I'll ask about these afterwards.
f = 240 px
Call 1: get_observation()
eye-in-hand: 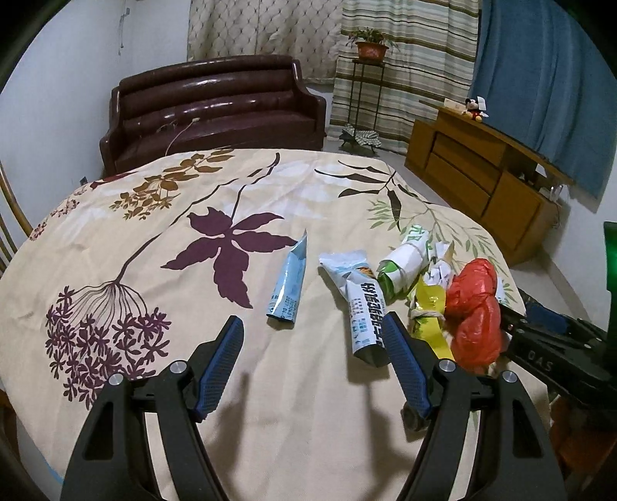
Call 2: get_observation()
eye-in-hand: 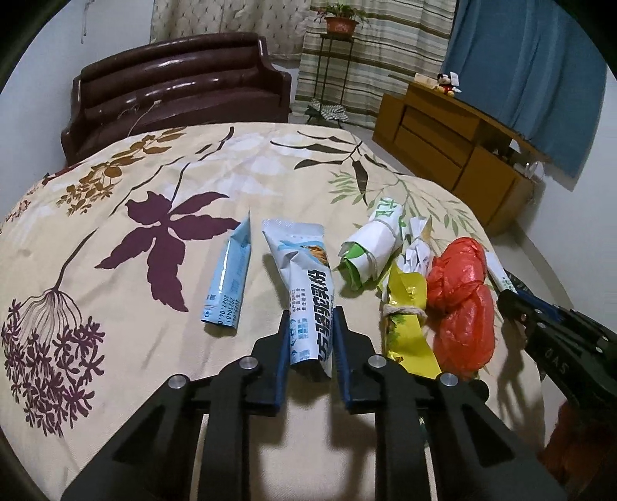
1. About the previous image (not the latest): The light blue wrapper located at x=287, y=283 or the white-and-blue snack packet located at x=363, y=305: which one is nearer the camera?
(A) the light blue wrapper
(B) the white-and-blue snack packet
(B) the white-and-blue snack packet
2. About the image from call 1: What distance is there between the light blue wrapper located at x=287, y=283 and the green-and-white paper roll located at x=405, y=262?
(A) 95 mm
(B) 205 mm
(A) 95 mm
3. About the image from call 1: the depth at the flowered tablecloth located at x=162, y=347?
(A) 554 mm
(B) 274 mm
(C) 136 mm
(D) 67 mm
(C) 136 mm
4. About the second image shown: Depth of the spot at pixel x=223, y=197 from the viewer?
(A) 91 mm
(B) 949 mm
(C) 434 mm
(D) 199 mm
(D) 199 mm
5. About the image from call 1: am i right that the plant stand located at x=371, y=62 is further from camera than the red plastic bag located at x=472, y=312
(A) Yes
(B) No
(A) Yes
